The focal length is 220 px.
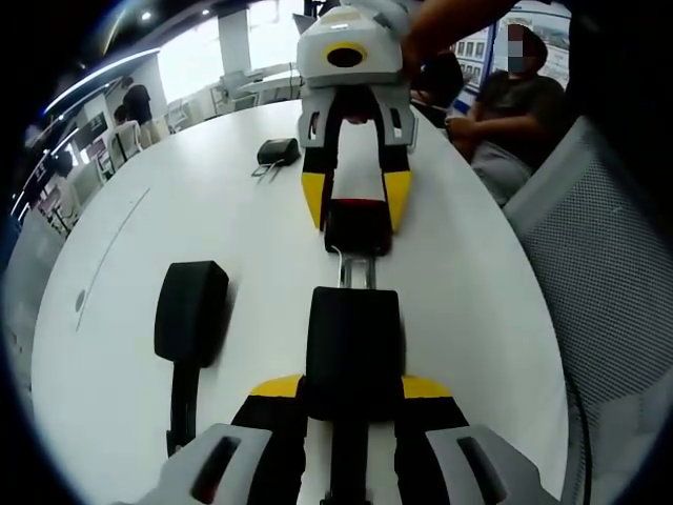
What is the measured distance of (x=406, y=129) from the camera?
145 mm

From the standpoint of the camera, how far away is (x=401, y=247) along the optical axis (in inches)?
6.83

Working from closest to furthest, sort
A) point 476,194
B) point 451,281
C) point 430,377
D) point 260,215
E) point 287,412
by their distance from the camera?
point 287,412
point 430,377
point 451,281
point 260,215
point 476,194

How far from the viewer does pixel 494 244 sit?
0.18 metres

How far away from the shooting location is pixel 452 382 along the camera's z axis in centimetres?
11.4

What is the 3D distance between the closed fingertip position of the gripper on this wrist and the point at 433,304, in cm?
7.2

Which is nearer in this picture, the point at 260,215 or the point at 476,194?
the point at 260,215

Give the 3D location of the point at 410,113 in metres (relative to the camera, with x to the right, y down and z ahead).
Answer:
(0.050, -0.124, 0.139)

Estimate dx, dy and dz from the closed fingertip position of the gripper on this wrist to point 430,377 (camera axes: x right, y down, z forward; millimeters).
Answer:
(47, 7, 2)

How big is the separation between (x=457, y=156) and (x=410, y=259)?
23.2cm

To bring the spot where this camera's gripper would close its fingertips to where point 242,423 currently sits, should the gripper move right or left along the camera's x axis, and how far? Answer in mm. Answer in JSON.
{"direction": "left", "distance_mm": 42}

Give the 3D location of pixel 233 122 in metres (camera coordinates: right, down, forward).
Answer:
(-0.290, -0.377, 0.425)

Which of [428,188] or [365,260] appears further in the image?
[428,188]

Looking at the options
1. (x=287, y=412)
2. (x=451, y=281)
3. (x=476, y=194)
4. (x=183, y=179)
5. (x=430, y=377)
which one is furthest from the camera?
(x=183, y=179)

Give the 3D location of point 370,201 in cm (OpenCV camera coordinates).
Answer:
(1.9, -5.6, 17.7)

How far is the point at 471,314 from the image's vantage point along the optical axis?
139 mm

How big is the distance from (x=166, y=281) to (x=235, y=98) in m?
2.42

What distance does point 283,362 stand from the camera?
12.4 cm

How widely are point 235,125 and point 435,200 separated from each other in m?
0.49

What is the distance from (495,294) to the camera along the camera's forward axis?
5.81 inches

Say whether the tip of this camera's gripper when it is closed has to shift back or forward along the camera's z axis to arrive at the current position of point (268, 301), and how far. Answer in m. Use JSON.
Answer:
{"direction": "forward", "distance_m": 0.032}

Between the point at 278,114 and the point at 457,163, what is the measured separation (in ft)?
1.38

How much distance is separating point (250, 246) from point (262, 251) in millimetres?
14

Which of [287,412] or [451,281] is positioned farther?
[451,281]

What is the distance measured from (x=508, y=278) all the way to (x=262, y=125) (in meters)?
0.49

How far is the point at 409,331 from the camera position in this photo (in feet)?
0.44

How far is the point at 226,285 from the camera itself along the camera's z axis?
14.9 centimetres
